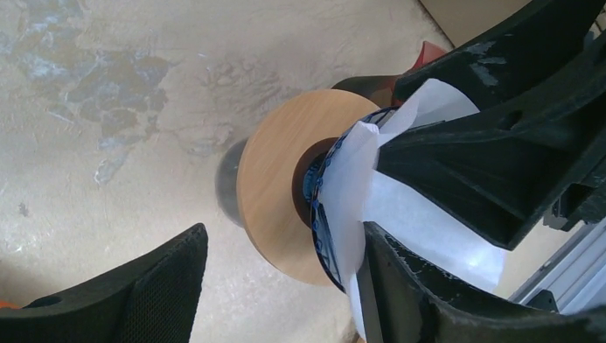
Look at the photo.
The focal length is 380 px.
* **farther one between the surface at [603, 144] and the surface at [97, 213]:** the surface at [97, 213]
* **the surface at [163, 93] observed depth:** 32 centimetres
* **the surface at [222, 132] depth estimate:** 34 centimetres
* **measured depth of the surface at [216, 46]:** 34 centimetres
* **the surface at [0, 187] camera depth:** 27 centimetres
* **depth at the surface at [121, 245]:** 31 centimetres
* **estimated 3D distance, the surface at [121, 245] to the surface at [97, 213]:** 3 centimetres
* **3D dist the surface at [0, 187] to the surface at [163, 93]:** 14 centimetres
